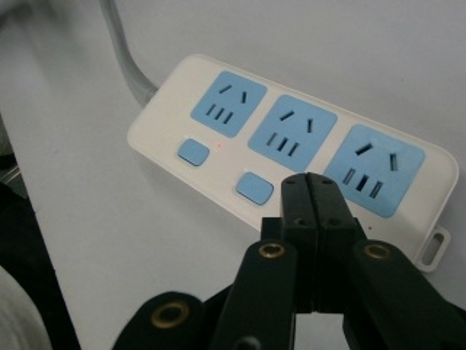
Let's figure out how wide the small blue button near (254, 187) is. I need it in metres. The small blue button near (254, 187): about 0.011 metres.
